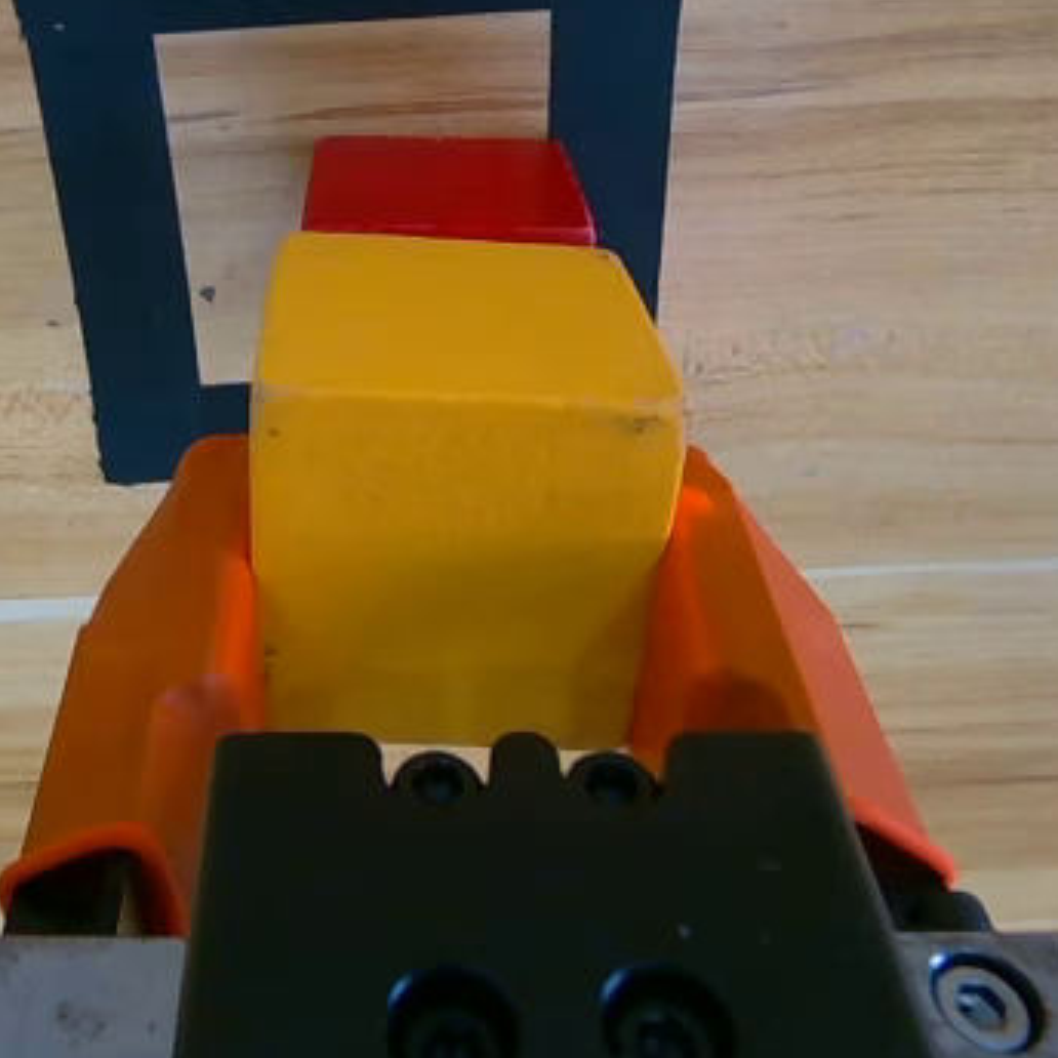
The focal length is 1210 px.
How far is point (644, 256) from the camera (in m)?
0.206
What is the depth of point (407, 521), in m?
0.115
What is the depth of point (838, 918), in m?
0.071
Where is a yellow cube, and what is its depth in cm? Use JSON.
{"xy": [465, 401], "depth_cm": 11.0}
